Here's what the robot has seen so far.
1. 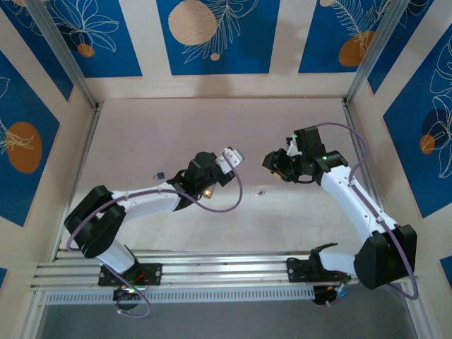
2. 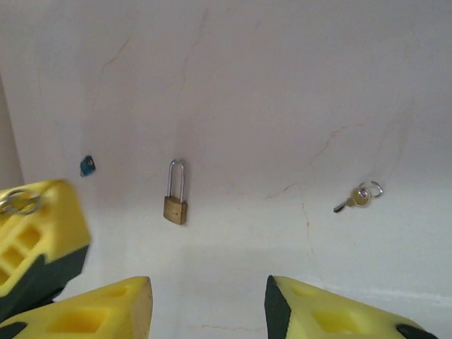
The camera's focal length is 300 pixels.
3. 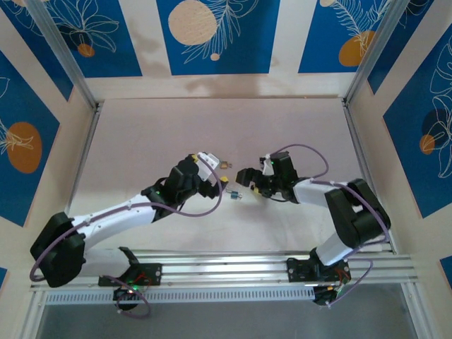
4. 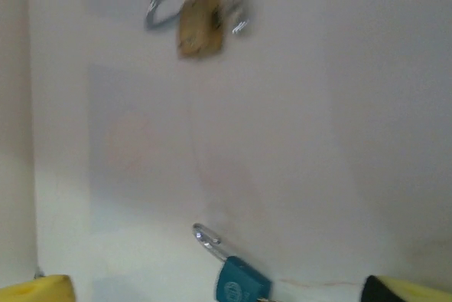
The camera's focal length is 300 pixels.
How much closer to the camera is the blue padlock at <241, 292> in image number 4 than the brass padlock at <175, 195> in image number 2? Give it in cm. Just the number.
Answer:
21.5
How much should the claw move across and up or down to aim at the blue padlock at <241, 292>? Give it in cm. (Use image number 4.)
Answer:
1.1 to the right, 3.5 down
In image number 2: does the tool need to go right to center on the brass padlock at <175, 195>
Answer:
no
